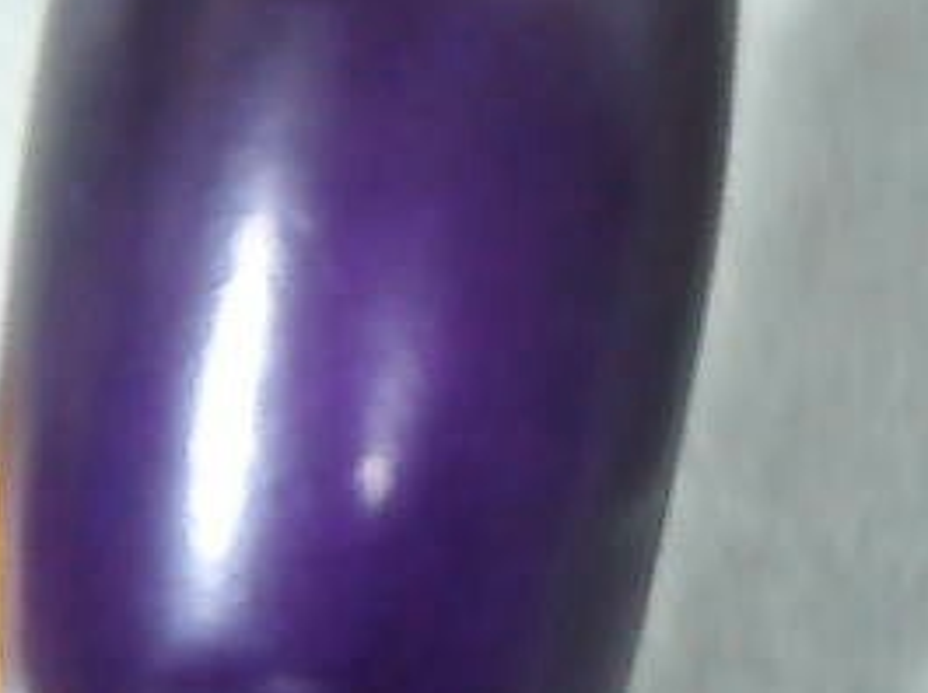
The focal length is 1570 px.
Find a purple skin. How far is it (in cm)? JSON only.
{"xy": [372, 155], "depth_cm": 7.7}
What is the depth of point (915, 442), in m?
0.213
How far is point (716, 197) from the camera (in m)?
0.092
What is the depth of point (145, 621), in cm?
8.4
